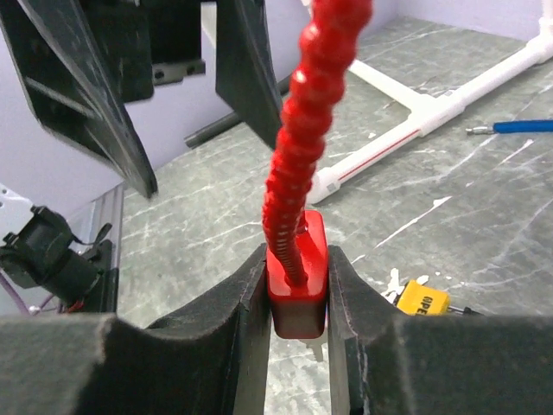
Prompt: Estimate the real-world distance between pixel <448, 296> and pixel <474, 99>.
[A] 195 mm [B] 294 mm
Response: [B]

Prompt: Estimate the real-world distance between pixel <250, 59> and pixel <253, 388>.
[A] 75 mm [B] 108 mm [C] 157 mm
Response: [C]

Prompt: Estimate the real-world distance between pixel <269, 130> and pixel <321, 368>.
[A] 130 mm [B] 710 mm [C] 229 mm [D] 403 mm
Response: [C]

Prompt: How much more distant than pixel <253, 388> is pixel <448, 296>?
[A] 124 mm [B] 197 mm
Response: [B]

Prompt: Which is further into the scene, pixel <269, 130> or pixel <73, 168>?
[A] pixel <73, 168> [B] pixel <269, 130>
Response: [A]

